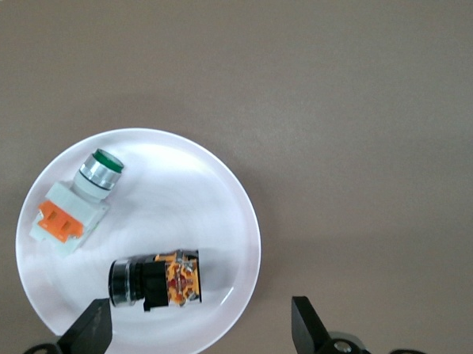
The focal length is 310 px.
(1) How far forward must the end effector still travel before its fingertips draw level with the pale plate at pixel (227, 198) (mm)?
Solution: Roughly 83mm
(2) Does the orange switch at pixel (156, 279) sit on the left-hand side of the gripper in this picture?
Solution: Yes
(3) how much sideways and how much vertical for the gripper to target the pale plate at pixel (227, 198)
Report lengths in mm.
Solution: Right by 17mm / up by 45mm
(4) Distance from the jaw tips to the orange switch at pixel (156, 279) along the approach axis (mm)?
Solution: Roughly 58mm
